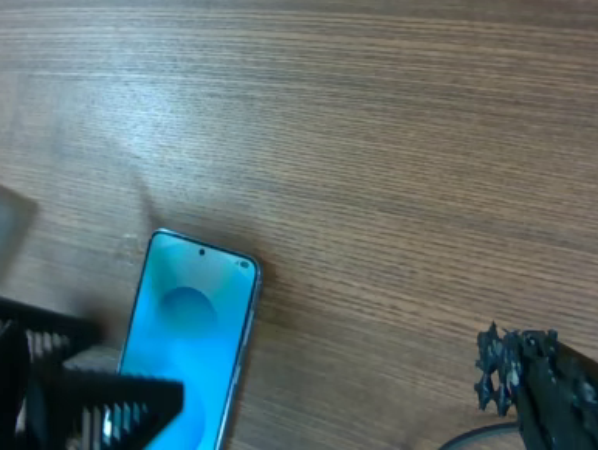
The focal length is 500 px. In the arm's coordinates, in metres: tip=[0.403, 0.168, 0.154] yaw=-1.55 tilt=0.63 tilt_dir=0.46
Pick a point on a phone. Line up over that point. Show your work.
Phone: pixel (202, 280)
Spot straight below the gripper: (369, 281)
Gap right in the picture ~ -0.091 m
Gap up in the picture ~ -0.002 m
Picture right, in the arm's axes = (cos(yaw), sin(yaw)) = (cos(-1.55), sin(-1.55)) = (0.021, -1.000)
Picture up, in the arm's axes = (-sin(yaw), cos(yaw)) = (1.000, 0.021)
Move = gap right * picture right + gap up * picture up = -0.091 * (0.021, -1.000) + (-0.002) * (1.000, 0.021) = (-0.004, 0.091) m
Target = tip + move = (0.403, 0.168) + (-0.004, 0.091) = (0.399, 0.259) m
Length of the move = sqrt((-0.004)**2 + 0.091**2) = 0.091 m
Lined up already (within 0.02 m)? 0.091 >= 0.02, so no
